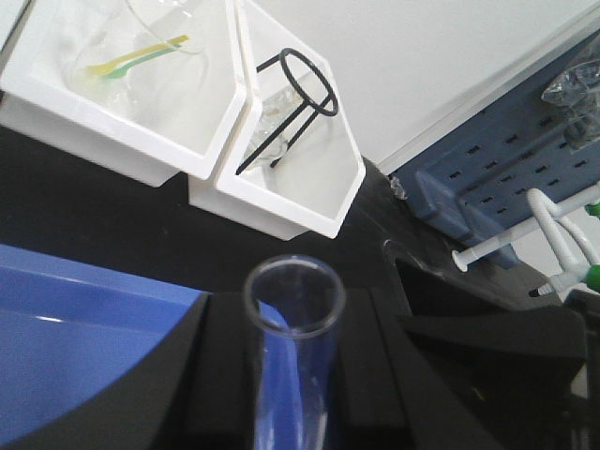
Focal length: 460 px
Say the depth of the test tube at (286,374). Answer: Approximately 8.6 centimetres.
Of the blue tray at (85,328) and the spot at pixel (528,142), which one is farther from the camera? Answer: It's the spot at pixel (528,142).
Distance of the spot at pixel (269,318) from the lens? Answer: 9.3 centimetres from the camera.
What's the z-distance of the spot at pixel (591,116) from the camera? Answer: I'd estimate 68.4 centimetres.
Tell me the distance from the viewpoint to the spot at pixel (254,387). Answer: Roughly 8.4 centimetres.
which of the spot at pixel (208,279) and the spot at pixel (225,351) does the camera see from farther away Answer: The spot at pixel (208,279), I'd say.
